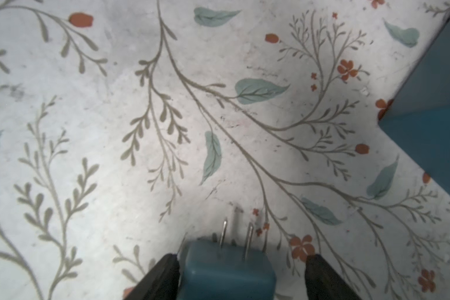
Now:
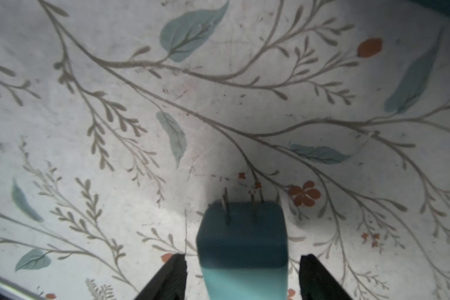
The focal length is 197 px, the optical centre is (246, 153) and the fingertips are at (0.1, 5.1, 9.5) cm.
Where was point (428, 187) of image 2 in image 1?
[390, 267]
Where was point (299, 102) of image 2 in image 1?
[315, 166]
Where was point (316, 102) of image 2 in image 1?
[326, 171]
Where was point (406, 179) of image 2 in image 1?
[376, 256]
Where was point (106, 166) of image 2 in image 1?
[128, 158]
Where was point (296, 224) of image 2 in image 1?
[287, 279]
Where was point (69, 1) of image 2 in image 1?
[183, 33]
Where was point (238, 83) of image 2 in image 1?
[278, 136]
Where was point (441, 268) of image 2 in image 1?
out of view
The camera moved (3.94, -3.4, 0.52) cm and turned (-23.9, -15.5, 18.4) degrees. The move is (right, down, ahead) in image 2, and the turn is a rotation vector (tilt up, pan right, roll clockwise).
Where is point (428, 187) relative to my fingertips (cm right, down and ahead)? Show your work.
Match in image 1: (390, 267)
Lens distortion: small
Corrected for the turn = (390, 267) rotated by (23.9, 15.5, -18.4) degrees = (493, 126)
Shift in x = 493 − 428 = 65 px
Pixels from centre = 493 − 246 = 247 px
Depth = (focal length × move right − pixels from centre × move ahead) ÷ shift = (197 × 3.94 − 247 × 0.52) ÷ 65 = (776.18 − 128.44) ÷ 65 = 647.74 ÷ 65 = 10.0 cm
Right of the camera ≈ 9.3 cm
Down from the camera ≈ 1.6 cm
Offset = (right, down, depth) − fingertips = (9.3, 1.6, 10.0) − (0.1, 5.1, 9.5) = (9.2, -3.5, 0.5) cm
Between the fingers? no
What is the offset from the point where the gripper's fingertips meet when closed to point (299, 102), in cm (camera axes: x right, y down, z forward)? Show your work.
Match in image 1: (315, 166)
Lens distortion: small
Corrected for the turn = (315, 166) rotated by (23.9, 15.5, -18.4) degrees = (379, 37)
Shift in x = 379 − 299 = 80 px
Pixels from centre = 379 − 246 = 133 px
Depth = (focal length × move right − pixels from centre × move ahead) ÷ shift = (197 × 3.94 − 133 × 0.52) ÷ 80 = (776.18 − 69.16) ÷ 80 = 707.02 ÷ 80 = 8.8 cm
Right of the camera ≈ 2.4 cm
Down from the camera ≈ -2.1 cm
Offset = (right, down, depth) − fingertips = (2.4, -2.1, 8.8) − (0.1, 5.1, 9.5) = (2.3, -7.2, -0.7) cm
Between the fingers? no
